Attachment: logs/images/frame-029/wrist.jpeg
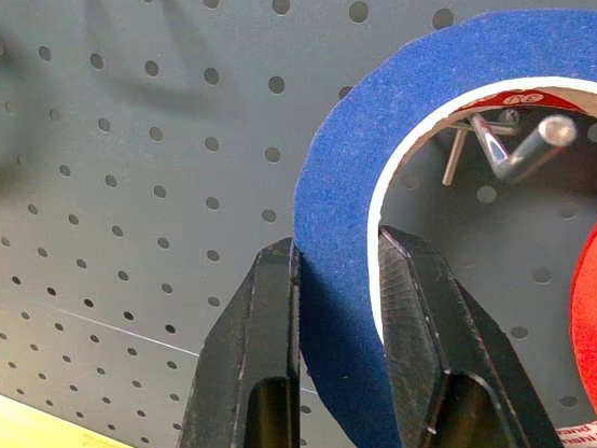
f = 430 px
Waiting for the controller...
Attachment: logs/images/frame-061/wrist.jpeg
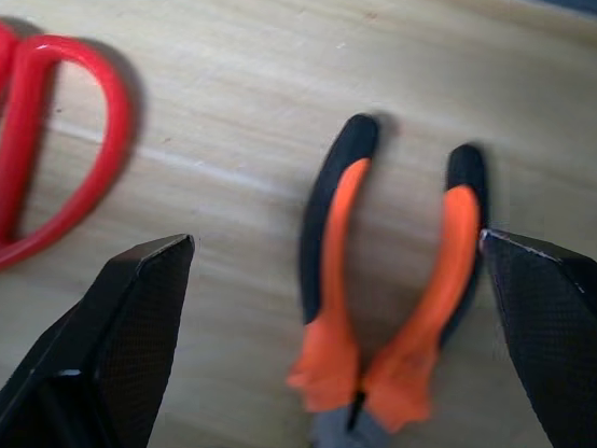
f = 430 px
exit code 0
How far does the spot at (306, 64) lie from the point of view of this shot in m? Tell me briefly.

I'd say 0.155 m.

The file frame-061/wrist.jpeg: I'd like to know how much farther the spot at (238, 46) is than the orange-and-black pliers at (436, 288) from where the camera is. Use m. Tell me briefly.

Depth difference is 0.023 m.

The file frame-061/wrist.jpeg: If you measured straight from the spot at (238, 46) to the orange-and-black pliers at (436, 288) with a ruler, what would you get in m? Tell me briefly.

Roughly 0.110 m in a straight line.

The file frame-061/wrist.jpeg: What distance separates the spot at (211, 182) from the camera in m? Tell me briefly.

It's about 0.149 m away.

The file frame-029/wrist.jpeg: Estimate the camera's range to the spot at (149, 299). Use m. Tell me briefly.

About 0.208 m from the camera.

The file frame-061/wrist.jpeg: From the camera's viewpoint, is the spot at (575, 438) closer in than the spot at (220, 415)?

yes

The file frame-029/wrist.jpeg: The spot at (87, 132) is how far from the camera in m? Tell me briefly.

The spot at (87, 132) sits about 0.179 m away.

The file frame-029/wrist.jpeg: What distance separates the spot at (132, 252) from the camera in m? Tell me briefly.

That's 0.199 m.

